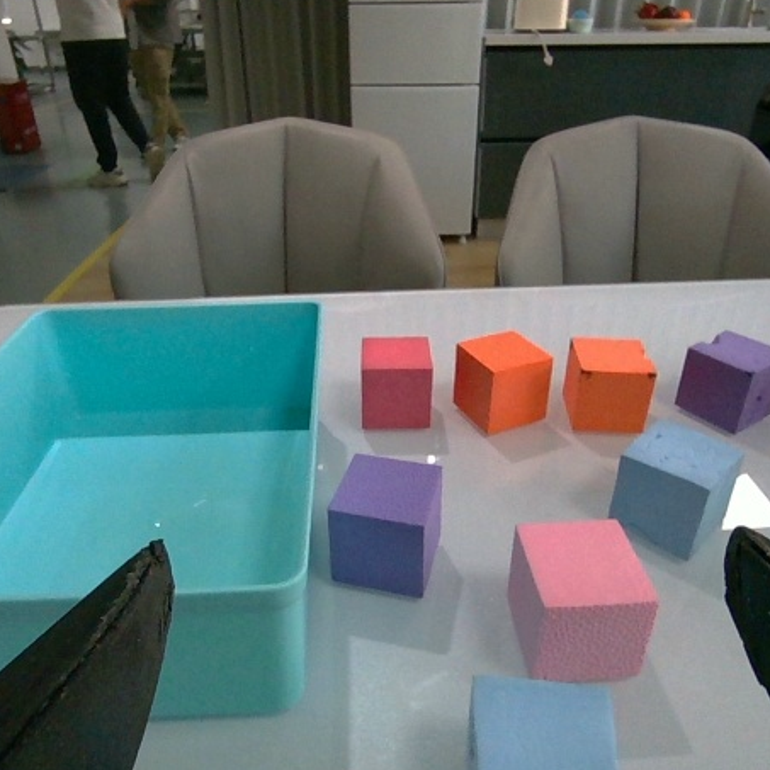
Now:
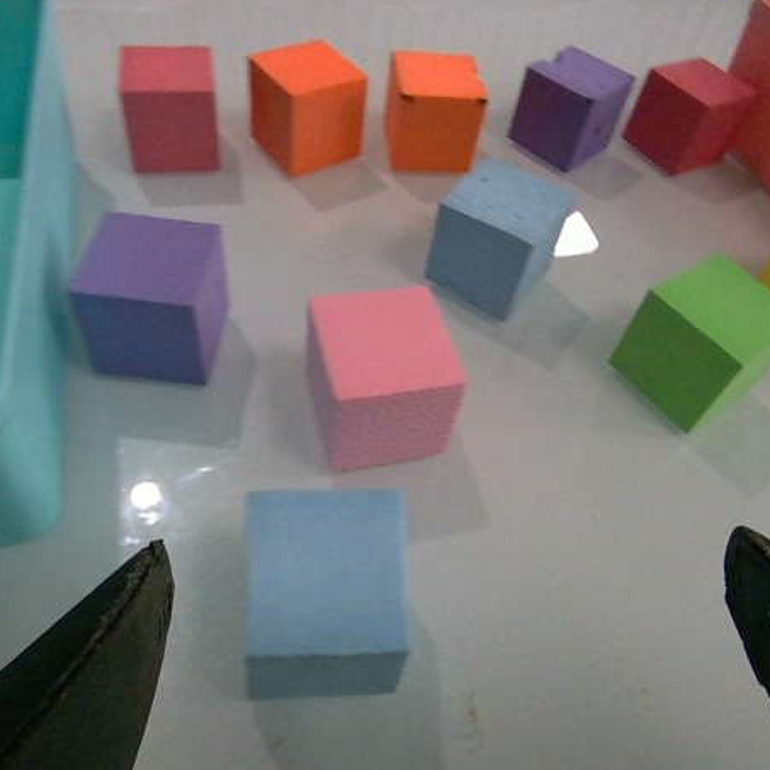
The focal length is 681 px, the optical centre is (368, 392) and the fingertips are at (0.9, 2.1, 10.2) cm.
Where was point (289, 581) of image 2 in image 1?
[513, 755]
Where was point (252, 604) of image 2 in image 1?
out of view
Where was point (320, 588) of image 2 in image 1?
[542, 761]
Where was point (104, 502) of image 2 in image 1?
[336, 689]
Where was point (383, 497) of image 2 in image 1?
[592, 691]
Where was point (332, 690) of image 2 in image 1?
out of view
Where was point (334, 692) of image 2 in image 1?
out of view
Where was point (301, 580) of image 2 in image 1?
[524, 755]
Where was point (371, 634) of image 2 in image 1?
out of view
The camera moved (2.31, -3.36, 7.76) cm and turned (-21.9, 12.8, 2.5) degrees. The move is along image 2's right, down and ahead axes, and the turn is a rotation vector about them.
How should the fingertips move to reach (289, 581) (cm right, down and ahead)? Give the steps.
Match in image 1: (513, 755)
Lens distortion: small
Without the rotation = (513, 755) rotated by (21.9, -12.8, -2.5) degrees = (358, 458)
Disparity in y = 458 - 581 = -123 px
Pixels from centre = 458 - 392 = 66 px
Depth = (focal length * move down - pixels from centre * move ahead) / disparity = (681 * (-3.36) - 66 * 7.76) / (-123) = (-2288.16 - 512.16) / (-123) = -2800.32 / (-123) = 22.8 cm
Right of the camera = (x - centre x) * depth / focal length = (289 - 368) * 22.8 / 681 = -2.6 cm
Down from the camera = (y - centre y) * depth / focal length = (581 - 392) * 22.8 / 681 = 6.3 cm
From the fingertips = (right, down, depth) - fingertips = (-2.6, 6.3, 22.8) - (0.9, 2.1, 10.2) = (-3.5, 4.2, 12.6) cm
If I closed now, would that point be between the fingertips? no
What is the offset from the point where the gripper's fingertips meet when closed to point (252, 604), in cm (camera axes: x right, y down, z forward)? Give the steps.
Match in image 1: out of view, so can't triangulate
Depth: about 22.5 cm
Right of the camera = (x - centre x) * depth / focal length = (252 - 368) * 22.5 / 681 = -3.8 cm
Down from the camera = (y - centre y) * depth / focal length = (604 - 392) * 22.5 / 681 = 7.0 cm
From the fingertips = (right, down, depth) - fingertips = (-3.8, 7.0, 22.5) - (0.9, 2.1, 10.2) = (-4.7, 4.9, 12.3) cm
If I closed now, would that point be between the fingertips? no
